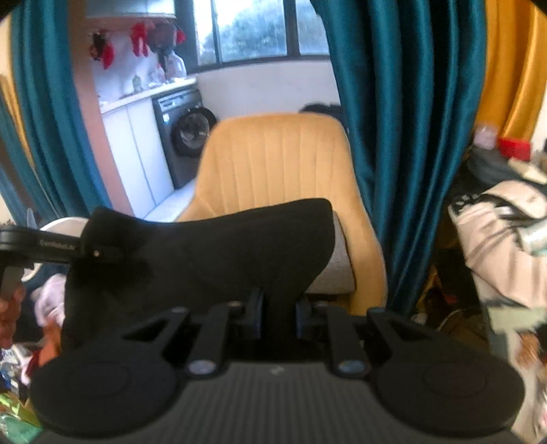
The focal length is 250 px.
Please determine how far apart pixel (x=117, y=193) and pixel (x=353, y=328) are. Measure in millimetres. I get 1785 millimetres.
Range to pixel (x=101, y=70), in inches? About 50.0 inches from the camera.
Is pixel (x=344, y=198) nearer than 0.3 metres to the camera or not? no
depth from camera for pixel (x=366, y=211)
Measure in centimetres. Around 60.8 centimetres.
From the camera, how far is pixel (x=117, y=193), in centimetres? Estimated at 144.9 centimetres.
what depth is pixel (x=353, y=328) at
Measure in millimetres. Around 76 millimetres.
